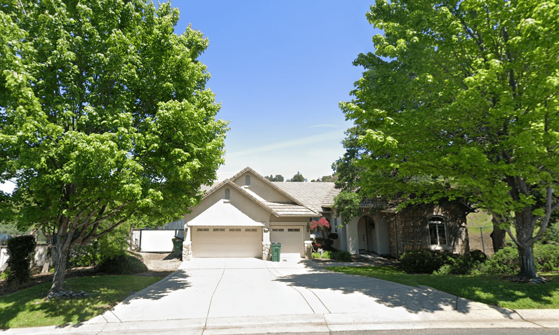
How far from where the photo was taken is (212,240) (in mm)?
19094

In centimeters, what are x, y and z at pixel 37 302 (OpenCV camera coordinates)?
(-726, 406, 888)

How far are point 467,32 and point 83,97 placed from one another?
13.2m

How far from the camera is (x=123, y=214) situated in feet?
36.8

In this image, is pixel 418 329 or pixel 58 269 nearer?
pixel 418 329

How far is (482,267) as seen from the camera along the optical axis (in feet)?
43.1

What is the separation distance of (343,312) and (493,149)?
7.35 metres

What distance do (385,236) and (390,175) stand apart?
27.8 feet

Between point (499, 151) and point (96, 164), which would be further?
point (499, 151)

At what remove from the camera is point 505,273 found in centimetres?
1187

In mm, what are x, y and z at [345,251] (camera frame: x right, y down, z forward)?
(4660, 5944, 21000)

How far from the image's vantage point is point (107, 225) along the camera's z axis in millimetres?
15305

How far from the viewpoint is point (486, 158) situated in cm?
843

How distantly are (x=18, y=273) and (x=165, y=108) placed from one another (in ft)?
29.7

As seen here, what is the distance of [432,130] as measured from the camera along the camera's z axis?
10.2m

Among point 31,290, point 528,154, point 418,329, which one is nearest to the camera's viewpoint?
point 418,329

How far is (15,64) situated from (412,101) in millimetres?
11744

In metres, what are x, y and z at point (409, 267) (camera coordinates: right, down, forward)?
(6.71, 5.16, 15.33)

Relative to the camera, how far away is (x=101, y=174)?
7.89 meters

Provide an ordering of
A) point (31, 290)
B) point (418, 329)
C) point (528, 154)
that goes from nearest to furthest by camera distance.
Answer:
1. point (418, 329)
2. point (528, 154)
3. point (31, 290)

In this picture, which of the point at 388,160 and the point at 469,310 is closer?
the point at 469,310

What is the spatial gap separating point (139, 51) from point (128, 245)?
948cm

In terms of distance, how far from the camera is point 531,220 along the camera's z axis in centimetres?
1032
